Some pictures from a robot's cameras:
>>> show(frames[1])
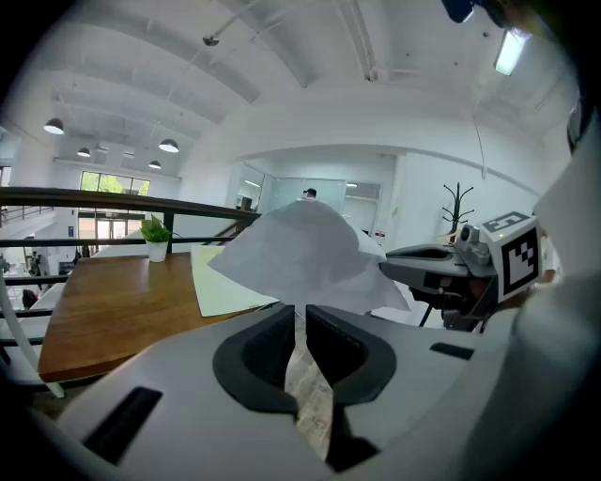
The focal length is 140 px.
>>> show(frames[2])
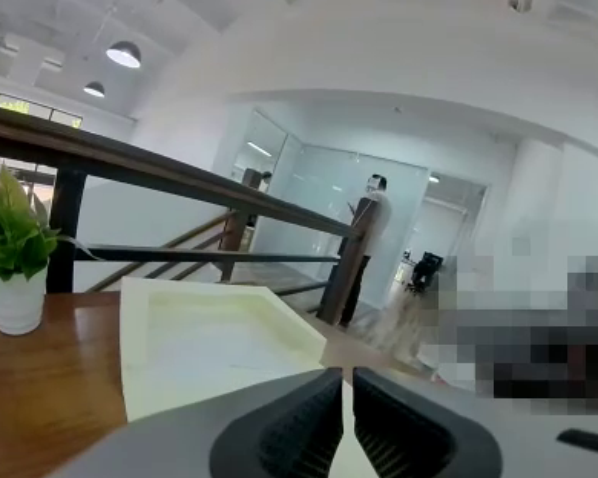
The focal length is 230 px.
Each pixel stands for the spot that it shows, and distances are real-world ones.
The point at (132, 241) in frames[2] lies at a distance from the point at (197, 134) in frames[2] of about 2.0 metres.
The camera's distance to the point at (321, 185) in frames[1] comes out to 3.9 metres.
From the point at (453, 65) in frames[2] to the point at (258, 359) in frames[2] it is 2.3 metres.
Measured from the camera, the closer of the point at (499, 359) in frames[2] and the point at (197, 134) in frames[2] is the point at (499, 359) in frames[2].
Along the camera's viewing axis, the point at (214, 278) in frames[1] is 0.5 metres out.
